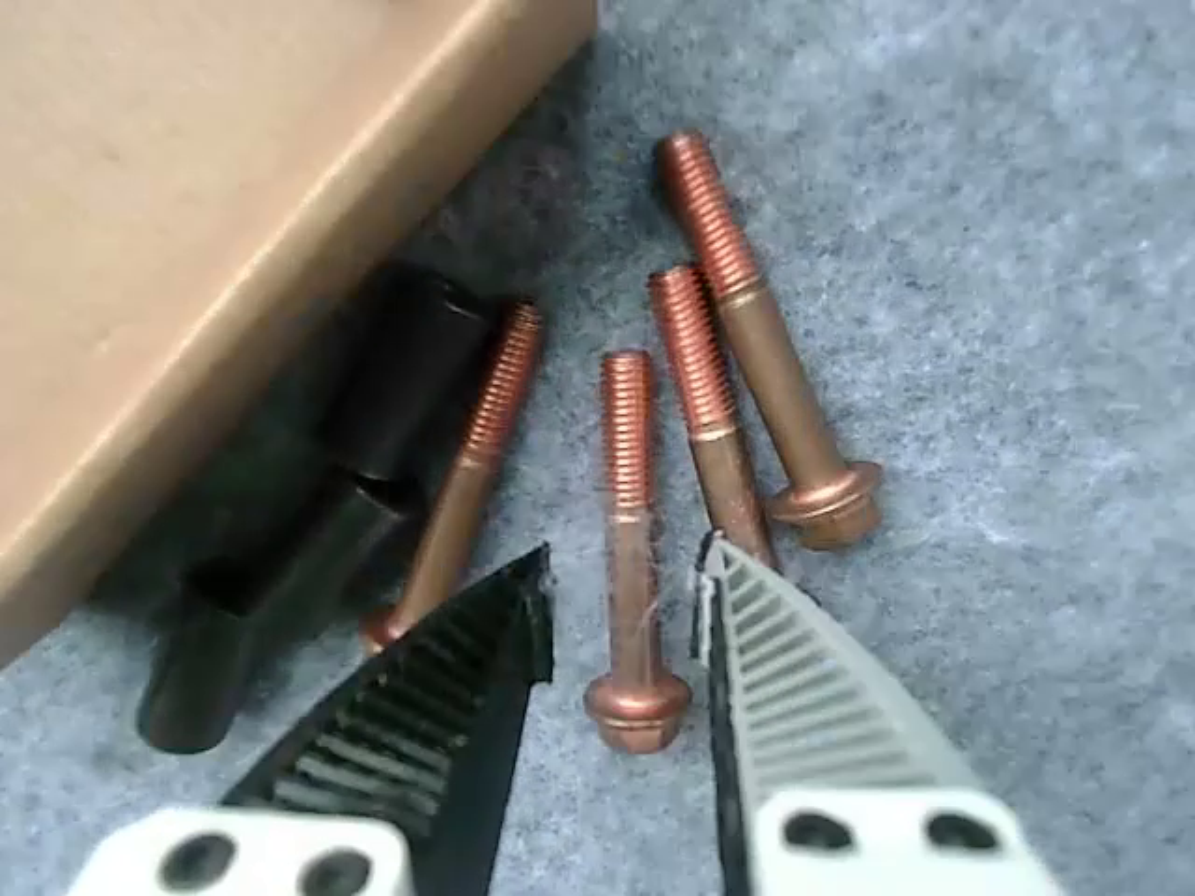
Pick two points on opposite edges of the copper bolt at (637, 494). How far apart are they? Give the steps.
Physical span ≈ 7.4 cm
Edges: (637, 351), (637, 753)
Span in pixels = 753 - 351 = 402 px
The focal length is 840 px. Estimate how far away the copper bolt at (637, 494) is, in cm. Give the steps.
Depth = focal length * physical span / span in pixels = 840 * 7.4 / 402 = 15.5 cm
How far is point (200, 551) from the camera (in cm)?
16.6
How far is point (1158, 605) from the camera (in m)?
0.16
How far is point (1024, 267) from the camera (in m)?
0.14
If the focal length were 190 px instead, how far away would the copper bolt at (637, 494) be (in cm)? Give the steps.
Depth = focal length * physical span / span in pixels = 190 * 7.4 / 402 = 3.5 cm
